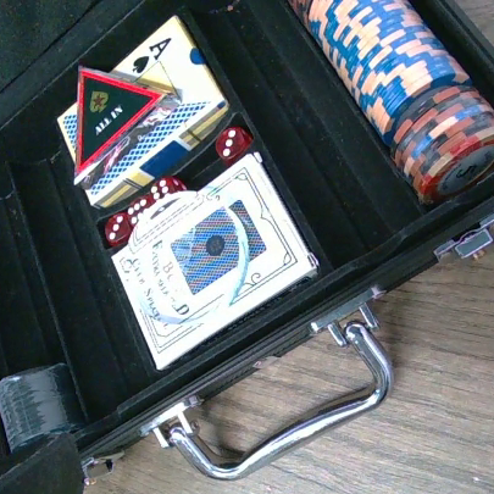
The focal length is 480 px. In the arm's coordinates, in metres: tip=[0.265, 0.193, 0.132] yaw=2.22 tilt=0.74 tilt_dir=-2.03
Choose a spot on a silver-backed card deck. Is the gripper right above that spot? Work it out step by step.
Silver-backed card deck: at (211, 253)
Spot straight below the gripper: (403, 427)
Gap right in the picture: about -0.076 m
Gap up in the picture: about 0.075 m
Picture right, in the arm's axes = (cos(yaw), sin(yaw)) = (cos(2.22), sin(2.22)) = (-0.605, 0.797)
Picture up, in the arm's axes = (-sin(yaw), cos(yaw)) = (-0.797, -0.605)
Move = gap right * picture right + gap up * picture up = -0.076 * (-0.605, 0.797) + 0.075 * (-0.797, -0.605) = (-0.014, -0.106) m
New position = tip + move = (0.265, 0.193) + (-0.014, -0.106) = (0.251, 0.087) m
Distance to move = sqrt((-0.014)^2 + (-0.106)^2) = 0.107 m
Lined up (within 0.02 m)? 0.107 >= 0.02, so no
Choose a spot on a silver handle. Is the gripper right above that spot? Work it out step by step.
Silver handle: at (338, 411)
Spot straight below the gripper: (403, 427)
Gap right in the picture: about -0.025 m
Gap up in the picture: about 0.007 m
Picture right, in the arm's axes = (cos(yaw), sin(yaw)) = (cos(2.22), sin(2.22)) = (-0.605, 0.797)
Picture up, in the arm's axes = (-sin(yaw), cos(yaw)) = (-0.797, -0.605)
Move = gap right * picture right + gap up * picture up = -0.025 * (-0.605, 0.797) + 0.007 * (-0.797, -0.605) = (0.010, -0.024) m
New position = tip + move = (0.265, 0.193) + (0.010, -0.024) = (0.275, 0.169) m
Distance to move = sqrt(0.010^2 + (-0.024)^2) = 0.026 m
Lined up (within 0.02 m)? 0.026 >= 0.02, so no
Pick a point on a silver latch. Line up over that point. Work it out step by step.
Silver latch: at (473, 243)
Spot straight below the gripper: (403, 427)
Gap right in the picture: about 0.034 m
Gap up in the picture: about 0.068 m
Picture right, in the arm's axes = (cos(yaw), sin(yaw)) = (cos(2.22), sin(2.22)) = (-0.605, 0.797)
Picture up, in the arm's axes = (-sin(yaw), cos(yaw)) = (-0.797, -0.605)
Move = gap right * picture right + gap up * picture up = 0.034 * (-0.605, 0.797) + 0.068 * (-0.797, -0.605) = (-0.075, -0.014) m
New position = tip + move = (0.265, 0.193) + (-0.075, -0.014) = (0.190, 0.179) m
Distance to move = sqrt((-0.075)^2 + (-0.014)^2) = 0.076 m
Lined up to begin with (within 0.02 m)? 0.076 >= 0.02, so no
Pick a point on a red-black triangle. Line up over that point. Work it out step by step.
Red-black triangle: at (111, 103)
Spot straight below the gripper: (403, 427)
Gap right in the picture: about -0.132 m
Gap up in the picture: about 0.160 m
Picture right, in the arm's axes = (cos(yaw), sin(yaw)) = (cos(2.22), sin(2.22)) = (-0.605, 0.797)
Picture up, in the arm's axes = (-sin(yaw), cos(yaw)) = (-0.797, -0.605)
Move = gap right * picture right + gap up * picture up = -0.132 * (-0.605, 0.797) + 0.160 * (-0.797, -0.605) = (-0.048, -0.202) m
New position = tip + move = (0.265, 0.193) + (-0.048, -0.202) = (0.217, -0.009) m
Distance to move = sqrt((-0.048)^2 + (-0.202)^2) = 0.208 m
Lined up to begin with (within 0.02 m)? 0.208 >= 0.02, so no
